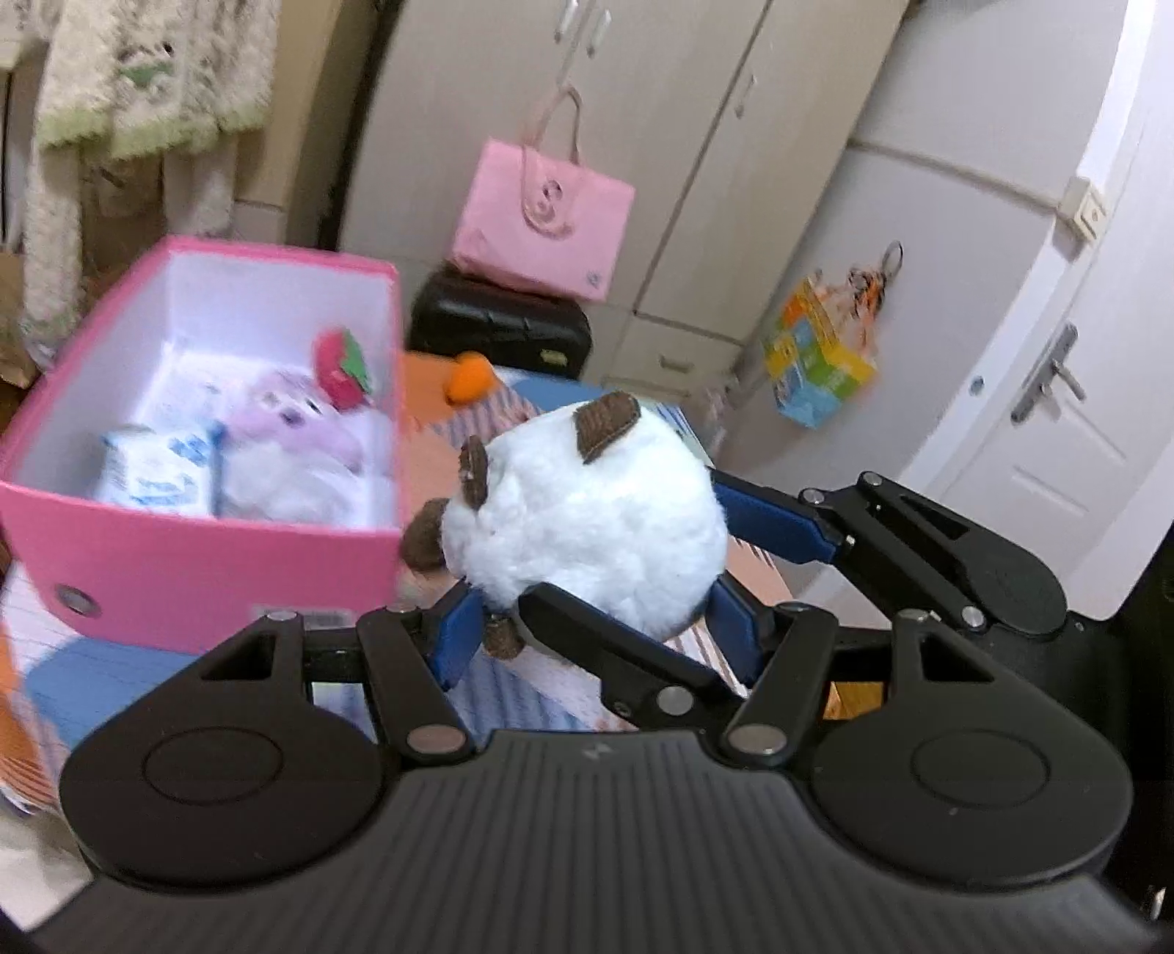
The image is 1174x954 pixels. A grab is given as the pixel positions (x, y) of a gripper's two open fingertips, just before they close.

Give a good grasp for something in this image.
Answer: [[423, 380], [515, 398]]

